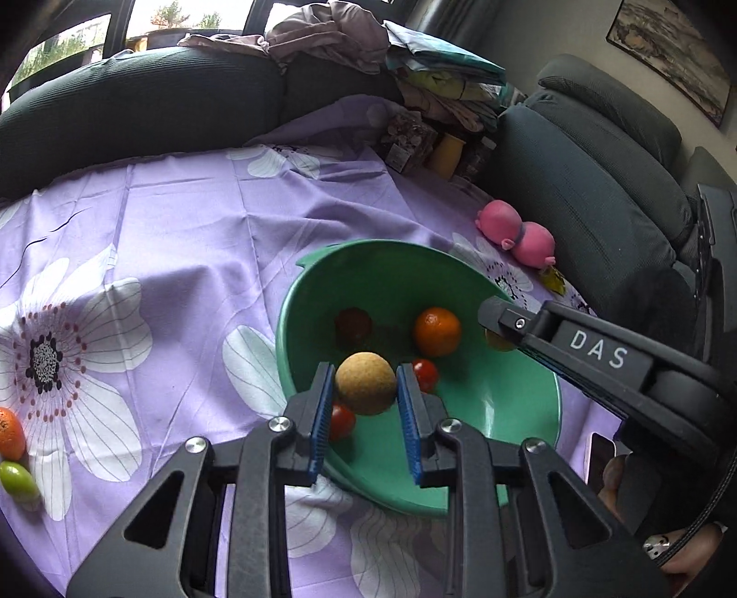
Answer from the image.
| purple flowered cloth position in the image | (184,239) |
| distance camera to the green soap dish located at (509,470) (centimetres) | can't see any green soap dish |
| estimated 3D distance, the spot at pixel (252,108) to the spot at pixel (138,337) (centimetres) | 45.1 |
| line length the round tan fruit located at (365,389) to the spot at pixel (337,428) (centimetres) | 7.1 |
